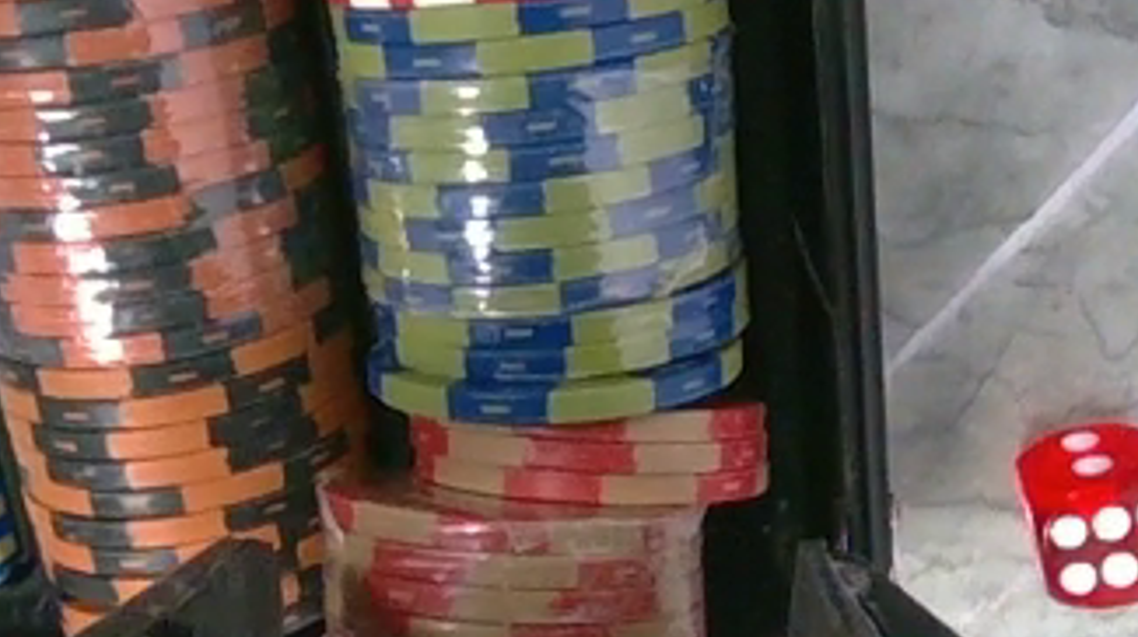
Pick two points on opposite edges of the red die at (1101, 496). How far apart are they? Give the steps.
True size ≈ 2.3 cm
Edge pixels: (1084, 425), (1129, 605)
Size in pixels = √((1129 − 1084)² + (605 − 425)²) = 186 px
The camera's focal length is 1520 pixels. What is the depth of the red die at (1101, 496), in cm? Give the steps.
Depth = focal length × true size / size in pixels = 1520 × 2.3 / 186 = 18.8 cm
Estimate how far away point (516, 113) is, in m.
0.138
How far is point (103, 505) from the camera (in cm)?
15.7
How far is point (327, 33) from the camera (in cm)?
15.9
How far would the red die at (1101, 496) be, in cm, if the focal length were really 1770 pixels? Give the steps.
Depth = focal length × true size / size in pixels = 1770 × 2.3 / 186 = 21.9 cm
